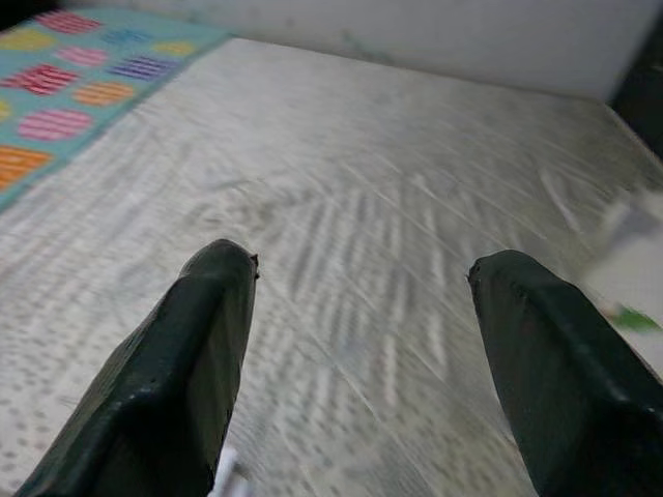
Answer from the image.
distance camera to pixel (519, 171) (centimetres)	91
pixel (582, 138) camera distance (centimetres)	107
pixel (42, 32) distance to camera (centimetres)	112
